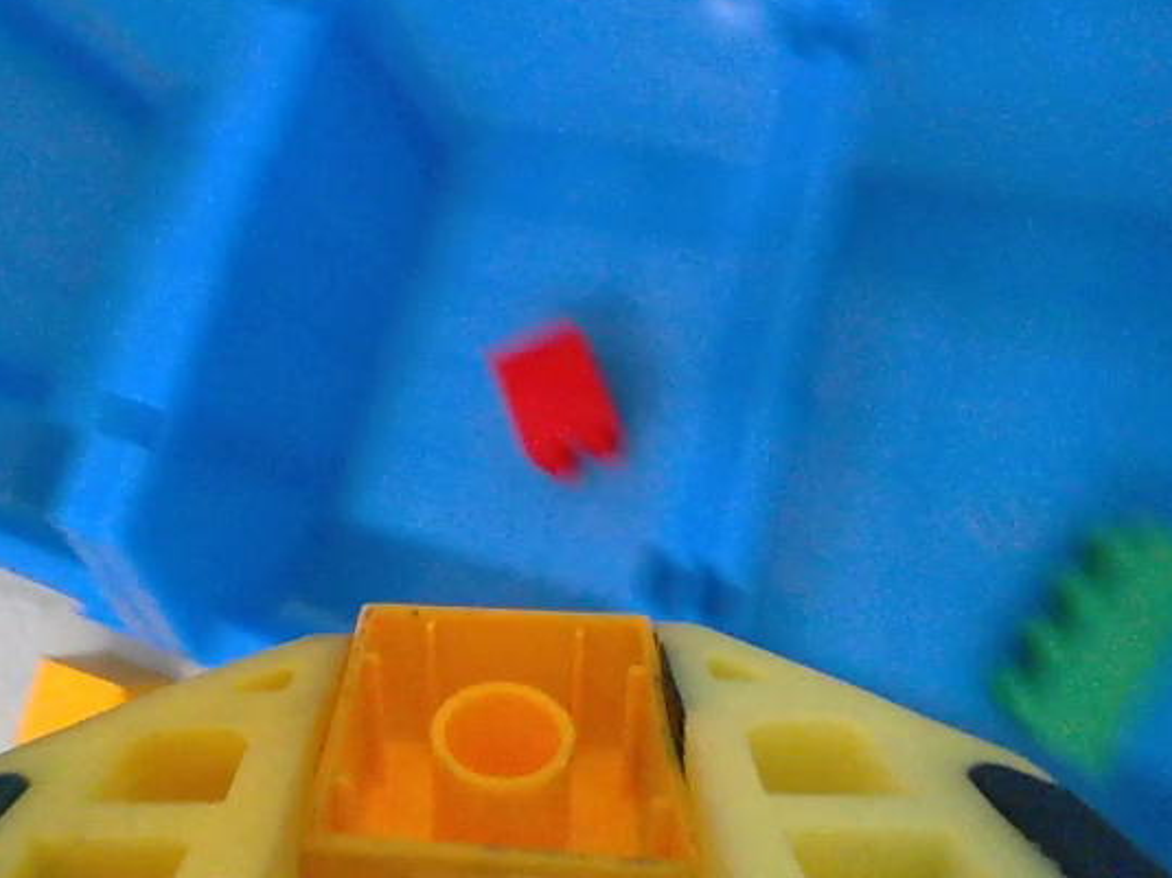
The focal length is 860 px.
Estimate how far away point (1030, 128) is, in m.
0.251
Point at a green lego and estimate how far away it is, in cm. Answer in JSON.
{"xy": [1102, 642], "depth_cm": 22.1}
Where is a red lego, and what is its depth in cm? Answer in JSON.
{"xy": [557, 399], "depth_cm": 28.0}
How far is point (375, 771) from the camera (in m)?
0.072
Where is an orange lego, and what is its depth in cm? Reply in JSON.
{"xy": [507, 734], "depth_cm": 7.8}
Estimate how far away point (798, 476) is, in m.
0.280
